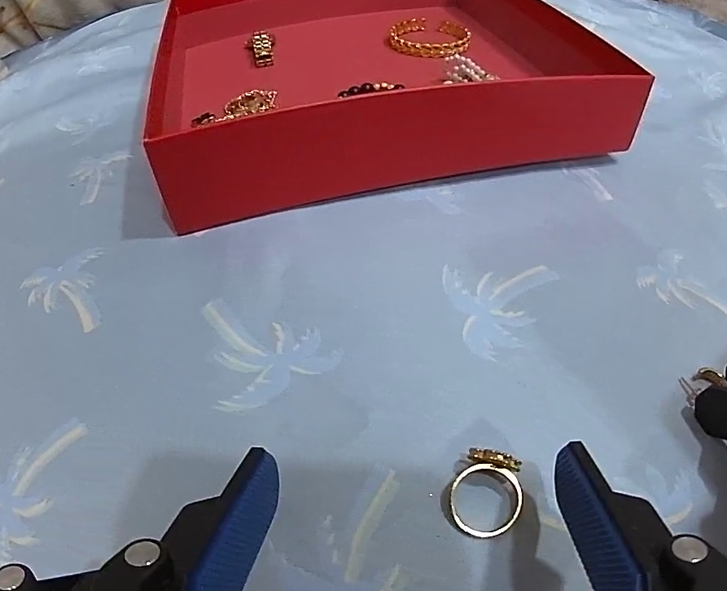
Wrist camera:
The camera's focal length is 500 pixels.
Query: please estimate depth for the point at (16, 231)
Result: 212 millimetres
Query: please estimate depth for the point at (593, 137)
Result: 228 millimetres
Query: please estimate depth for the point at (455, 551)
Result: 114 millimetres
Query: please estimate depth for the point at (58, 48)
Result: 376 millimetres
